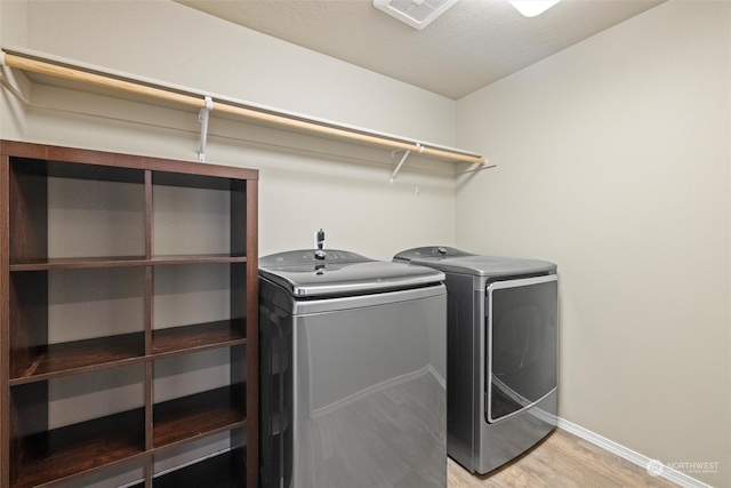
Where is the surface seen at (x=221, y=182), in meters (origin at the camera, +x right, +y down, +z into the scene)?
(-0.67, -0.29, 1.45)

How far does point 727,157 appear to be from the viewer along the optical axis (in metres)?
1.42

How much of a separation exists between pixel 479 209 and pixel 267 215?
1.65 meters

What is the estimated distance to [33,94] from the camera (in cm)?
131

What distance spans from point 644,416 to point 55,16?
340cm

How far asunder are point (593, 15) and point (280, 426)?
2516mm

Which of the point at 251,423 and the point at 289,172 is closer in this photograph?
the point at 251,423

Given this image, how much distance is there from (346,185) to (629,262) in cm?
171

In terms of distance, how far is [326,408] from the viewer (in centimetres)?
115

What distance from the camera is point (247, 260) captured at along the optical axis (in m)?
1.38

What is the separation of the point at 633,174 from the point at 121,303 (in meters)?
2.68

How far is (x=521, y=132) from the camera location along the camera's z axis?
224 centimetres

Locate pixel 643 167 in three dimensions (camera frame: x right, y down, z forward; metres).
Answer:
(1.48, -0.41, 1.67)

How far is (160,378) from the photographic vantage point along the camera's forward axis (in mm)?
1516

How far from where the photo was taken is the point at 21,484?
1023 millimetres

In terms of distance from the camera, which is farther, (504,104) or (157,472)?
(504,104)

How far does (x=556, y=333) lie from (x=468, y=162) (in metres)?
1.40

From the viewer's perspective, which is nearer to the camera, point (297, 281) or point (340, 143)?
point (297, 281)

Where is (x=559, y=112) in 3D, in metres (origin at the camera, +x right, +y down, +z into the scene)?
(1.25, -0.85, 2.03)

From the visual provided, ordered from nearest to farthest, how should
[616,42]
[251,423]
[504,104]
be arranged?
[251,423] → [616,42] → [504,104]

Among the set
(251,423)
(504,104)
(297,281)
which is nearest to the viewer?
(297,281)

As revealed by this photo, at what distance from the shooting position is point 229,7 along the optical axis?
1629 mm

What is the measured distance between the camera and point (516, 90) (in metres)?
2.27
